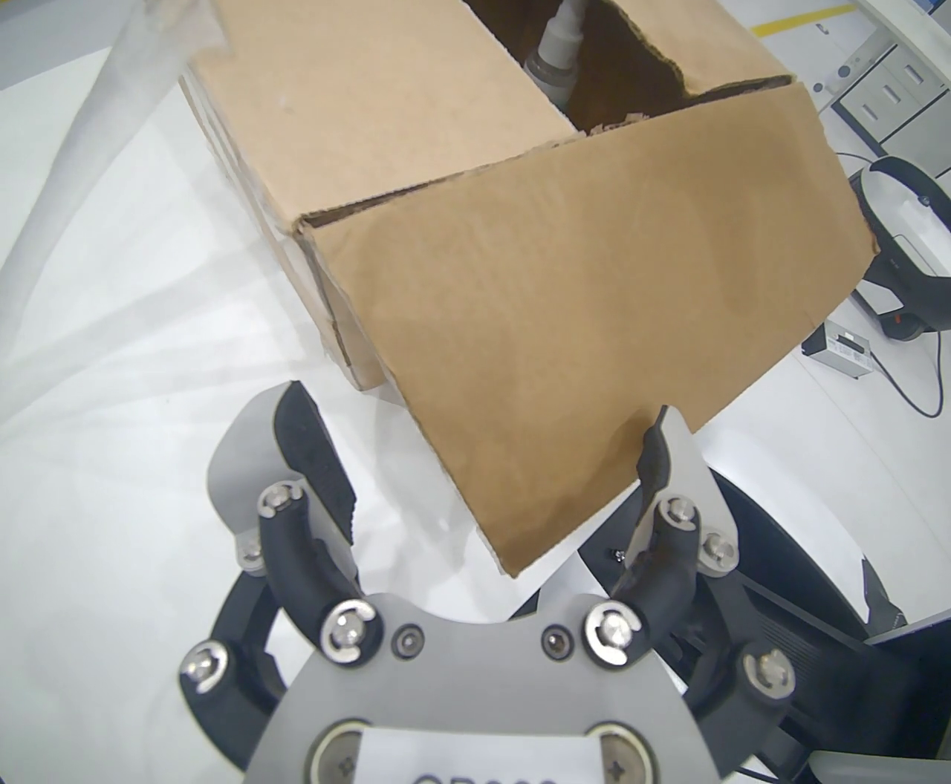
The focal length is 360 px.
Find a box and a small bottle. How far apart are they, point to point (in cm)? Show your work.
Box: at (543, 284), depth ≈ 11.7 cm
Small bottle: at (553, 64), depth ≈ 22.8 cm
Gap in the image plane ≈ 18.8 cm
Depth gap = 22.8 − 11.7 = 11.1 cm
Distance = √(gap in the image plane² + depth gap²) = √(18.8² + 11.1²) = 21.8 cm
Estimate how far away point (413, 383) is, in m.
0.100
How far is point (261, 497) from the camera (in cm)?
8.1
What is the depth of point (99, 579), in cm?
18.5
